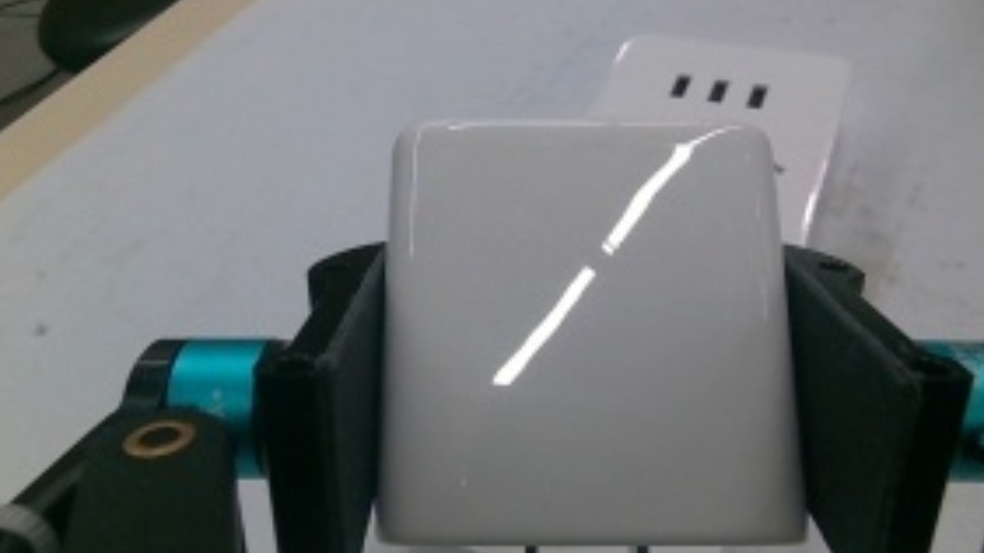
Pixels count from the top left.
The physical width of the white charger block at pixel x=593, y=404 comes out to 49 mm.
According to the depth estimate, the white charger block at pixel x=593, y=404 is 90 mm from the camera.
